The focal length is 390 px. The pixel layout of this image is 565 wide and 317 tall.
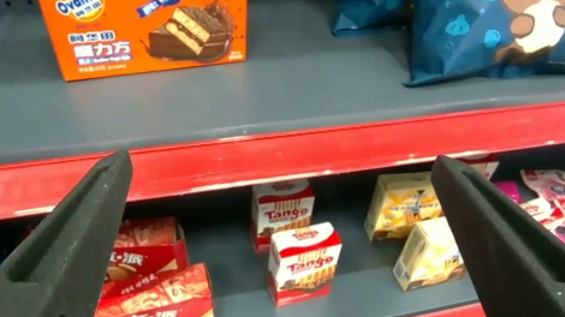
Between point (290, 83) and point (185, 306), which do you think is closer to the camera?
point (290, 83)

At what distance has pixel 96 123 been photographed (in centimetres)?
31.7

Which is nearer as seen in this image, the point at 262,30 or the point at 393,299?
the point at 262,30

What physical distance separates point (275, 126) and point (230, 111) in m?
0.043

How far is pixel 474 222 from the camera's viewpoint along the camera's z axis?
0.339 ft

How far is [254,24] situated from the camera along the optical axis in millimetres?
487

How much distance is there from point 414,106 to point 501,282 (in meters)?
0.279

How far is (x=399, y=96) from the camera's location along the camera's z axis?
0.363 meters

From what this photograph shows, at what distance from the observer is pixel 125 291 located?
52.5 centimetres

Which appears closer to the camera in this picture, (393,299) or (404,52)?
(404,52)

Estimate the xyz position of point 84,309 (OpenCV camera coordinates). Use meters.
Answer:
(-0.044, 0.034, 0.085)

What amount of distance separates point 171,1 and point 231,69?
3.25 inches

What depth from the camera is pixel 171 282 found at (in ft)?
1.774

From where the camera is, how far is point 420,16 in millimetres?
386

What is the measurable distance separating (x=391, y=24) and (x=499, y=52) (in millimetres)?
144

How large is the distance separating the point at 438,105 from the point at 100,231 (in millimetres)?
323

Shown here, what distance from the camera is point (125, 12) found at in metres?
0.344

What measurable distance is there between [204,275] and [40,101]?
1.052 ft

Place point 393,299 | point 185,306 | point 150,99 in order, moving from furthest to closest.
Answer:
point 393,299 → point 185,306 → point 150,99

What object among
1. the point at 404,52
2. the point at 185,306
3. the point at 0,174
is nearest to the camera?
the point at 0,174

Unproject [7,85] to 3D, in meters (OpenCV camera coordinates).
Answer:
(-0.260, -0.069, 0.359)

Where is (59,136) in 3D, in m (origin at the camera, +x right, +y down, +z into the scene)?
(-0.176, -0.018, 0.302)

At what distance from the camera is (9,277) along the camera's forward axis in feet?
0.234
